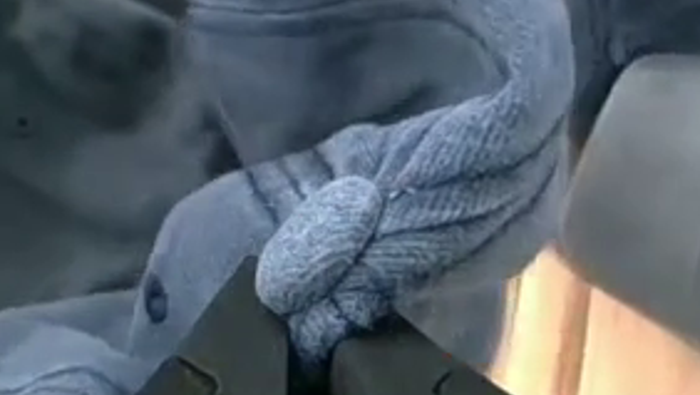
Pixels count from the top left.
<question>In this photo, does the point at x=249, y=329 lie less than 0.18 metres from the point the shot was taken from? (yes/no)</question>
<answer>yes</answer>
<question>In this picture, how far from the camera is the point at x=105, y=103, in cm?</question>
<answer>20.7</answer>
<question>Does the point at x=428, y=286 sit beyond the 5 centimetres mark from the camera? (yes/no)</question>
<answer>yes</answer>
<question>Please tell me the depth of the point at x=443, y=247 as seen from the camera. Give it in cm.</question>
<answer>9.4</answer>
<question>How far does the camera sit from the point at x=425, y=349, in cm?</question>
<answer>8.0</answer>
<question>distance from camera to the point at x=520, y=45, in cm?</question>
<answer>10.1</answer>
